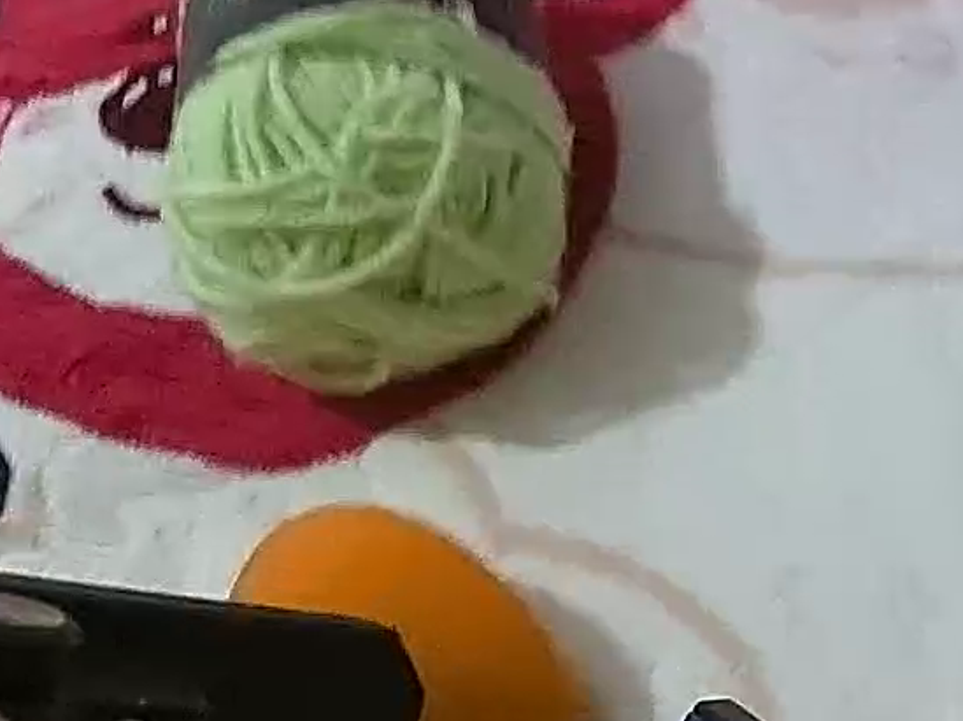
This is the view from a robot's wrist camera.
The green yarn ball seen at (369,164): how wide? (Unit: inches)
The green yarn ball seen at (369,164): about 2.9 in.
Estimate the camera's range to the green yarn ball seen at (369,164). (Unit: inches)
I'd estimate 8.0 in.
